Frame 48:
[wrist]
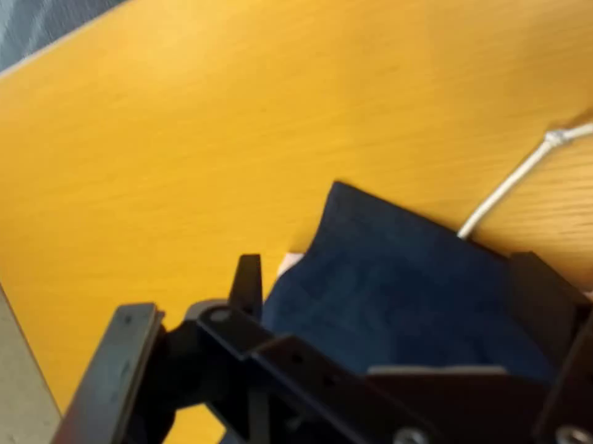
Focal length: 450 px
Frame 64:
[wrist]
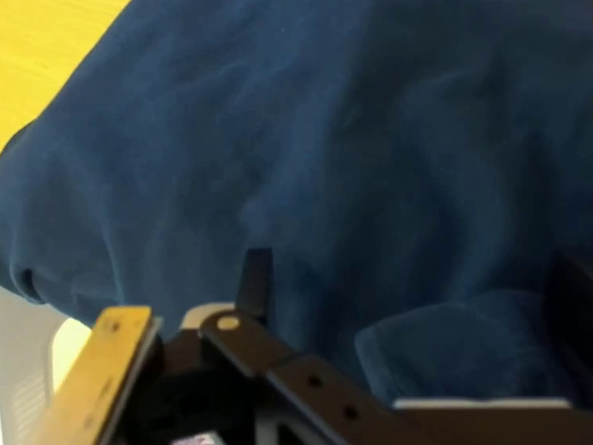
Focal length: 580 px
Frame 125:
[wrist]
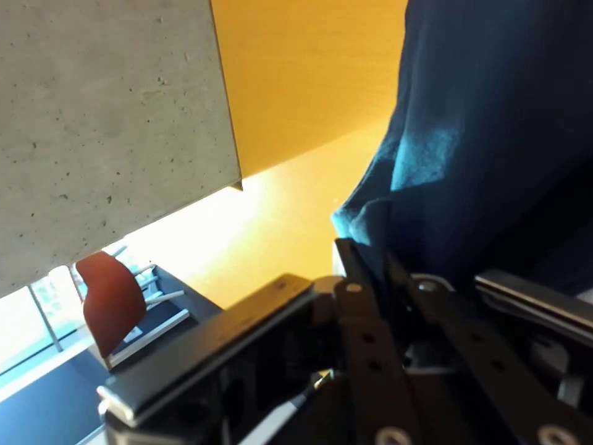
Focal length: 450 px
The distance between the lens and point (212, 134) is 894 mm.
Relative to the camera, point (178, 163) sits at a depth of 866 mm.
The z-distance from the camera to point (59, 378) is 3326 mm.
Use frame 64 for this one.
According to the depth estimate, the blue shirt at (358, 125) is 185 mm from the camera.
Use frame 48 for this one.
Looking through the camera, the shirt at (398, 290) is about 303 mm away.
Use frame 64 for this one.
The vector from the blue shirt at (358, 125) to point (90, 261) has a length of 109 mm.
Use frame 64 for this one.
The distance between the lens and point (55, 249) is 219 mm.
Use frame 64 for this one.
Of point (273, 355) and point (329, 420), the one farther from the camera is point (273, 355).
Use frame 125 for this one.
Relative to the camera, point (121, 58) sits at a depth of 724 mm.
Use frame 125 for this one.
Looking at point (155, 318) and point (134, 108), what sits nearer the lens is point (134, 108).
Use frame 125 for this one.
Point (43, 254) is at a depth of 739 mm.
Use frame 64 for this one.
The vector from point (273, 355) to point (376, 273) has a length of 76 mm.
